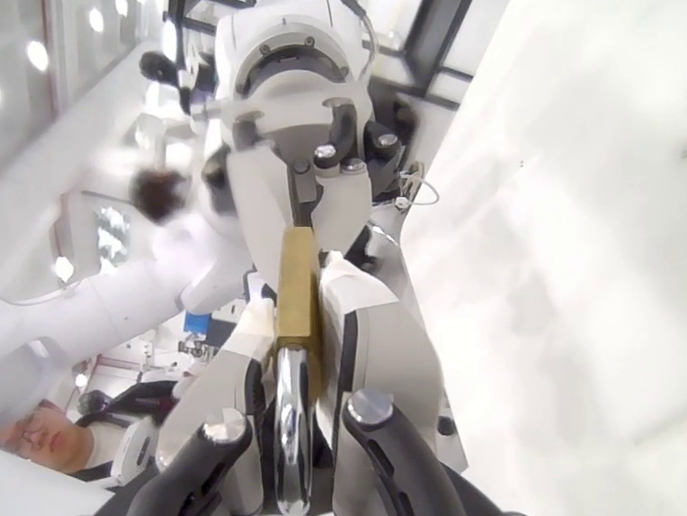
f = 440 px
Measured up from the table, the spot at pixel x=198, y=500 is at 8.2 inches.
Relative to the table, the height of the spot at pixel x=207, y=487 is 8.2 inches.
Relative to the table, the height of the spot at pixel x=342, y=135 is 7.0 inches.
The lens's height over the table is 8.3 inches.
